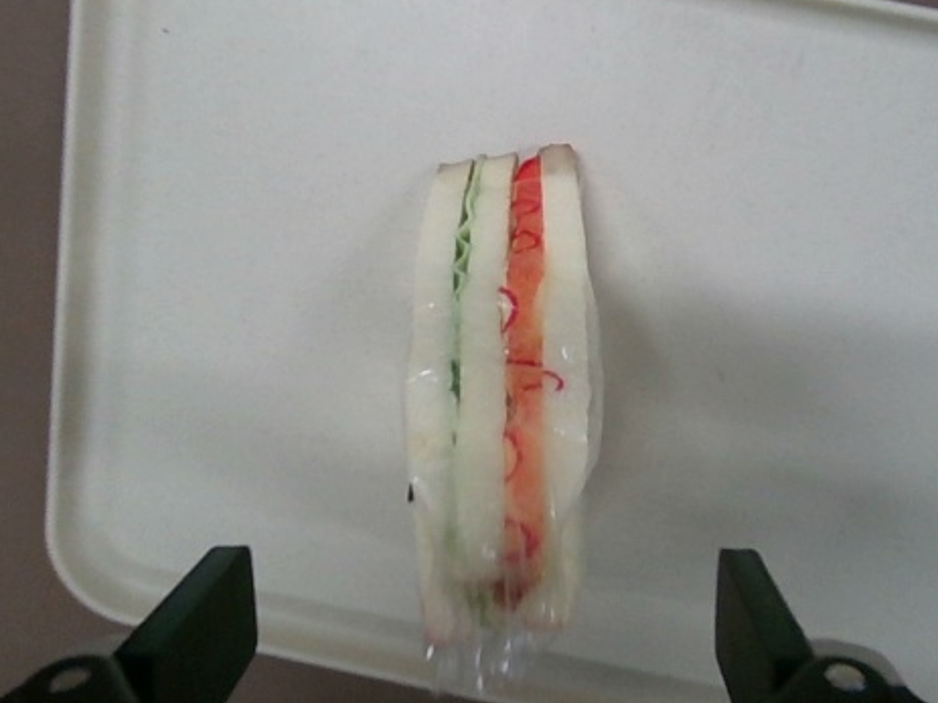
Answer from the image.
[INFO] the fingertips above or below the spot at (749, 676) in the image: above
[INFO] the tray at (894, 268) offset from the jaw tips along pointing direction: 10.3cm
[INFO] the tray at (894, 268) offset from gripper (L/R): 12.6cm to the right
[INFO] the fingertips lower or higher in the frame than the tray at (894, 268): lower
